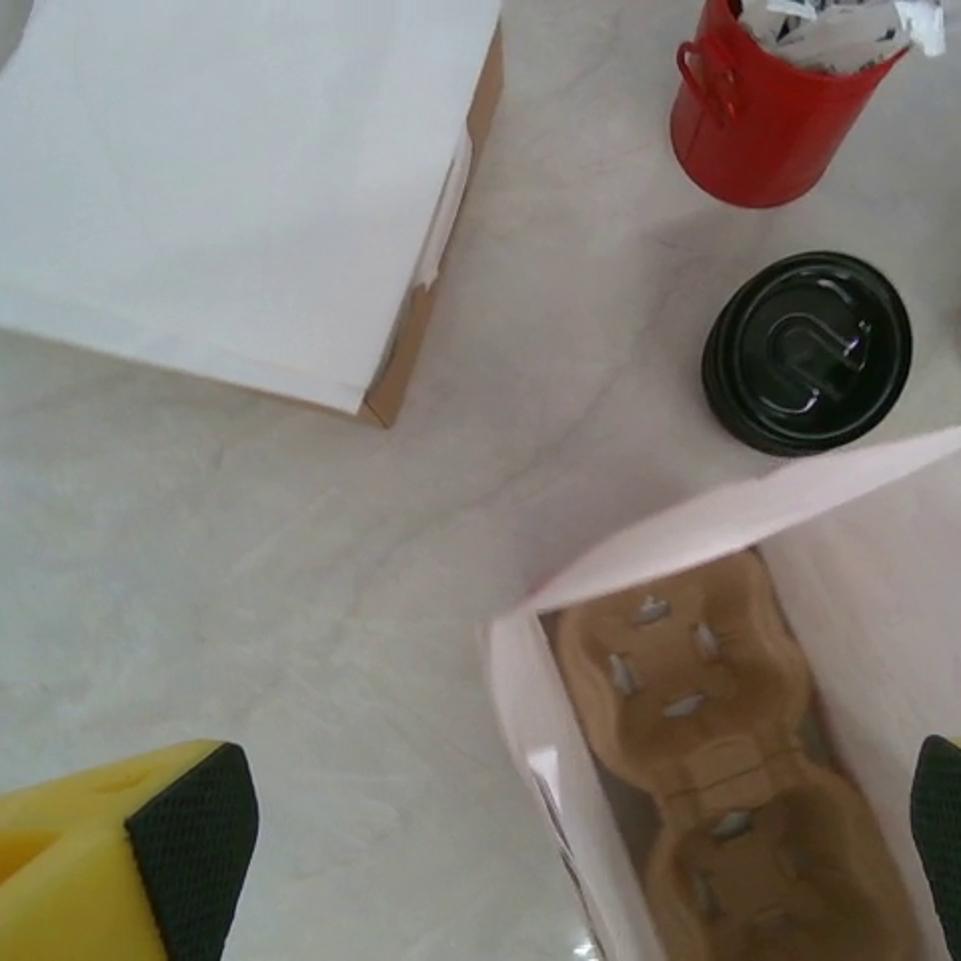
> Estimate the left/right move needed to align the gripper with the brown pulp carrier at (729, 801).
right by 66 millimeters
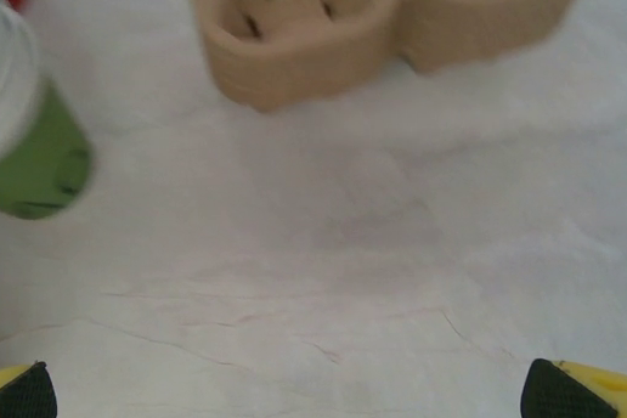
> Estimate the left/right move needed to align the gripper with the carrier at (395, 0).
right by 53 millimeters
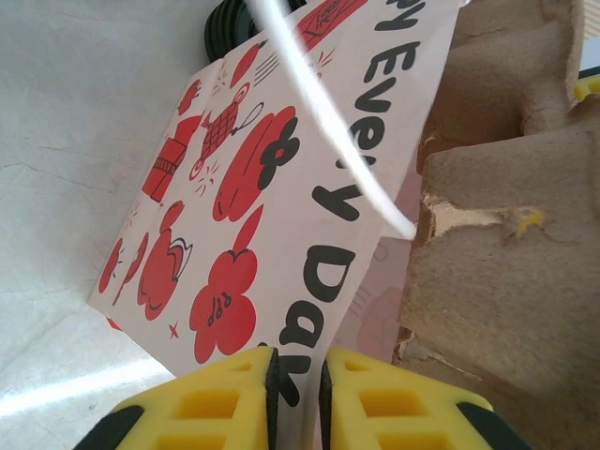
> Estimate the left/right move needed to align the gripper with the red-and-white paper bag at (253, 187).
left by 17 millimeters
